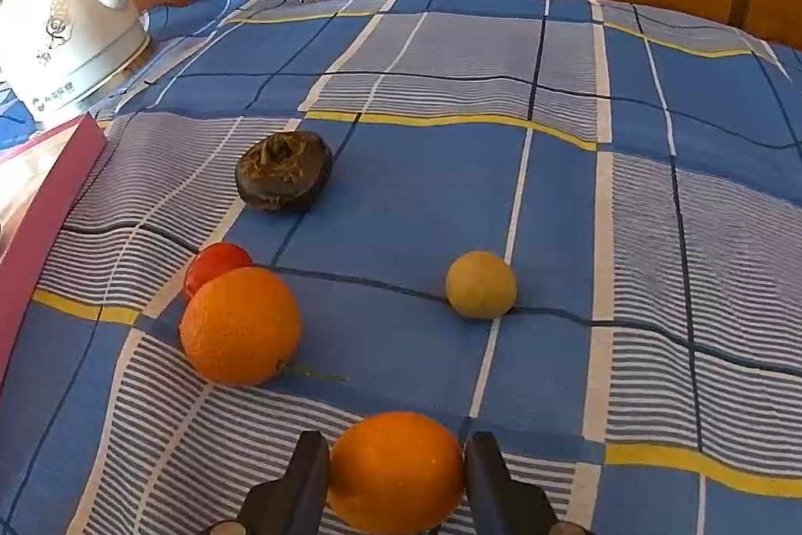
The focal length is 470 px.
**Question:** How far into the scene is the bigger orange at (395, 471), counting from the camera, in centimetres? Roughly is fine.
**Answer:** 11 cm or so.

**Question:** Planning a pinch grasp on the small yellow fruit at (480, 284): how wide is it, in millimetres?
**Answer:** 24 mm wide.

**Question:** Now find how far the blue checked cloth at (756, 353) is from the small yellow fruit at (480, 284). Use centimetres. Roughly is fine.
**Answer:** That's roughly 11 cm.

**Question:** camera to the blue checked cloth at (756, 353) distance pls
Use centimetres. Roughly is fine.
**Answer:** Approximately 14 cm.

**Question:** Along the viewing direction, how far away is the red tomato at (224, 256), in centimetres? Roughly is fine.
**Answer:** Roughly 17 cm.

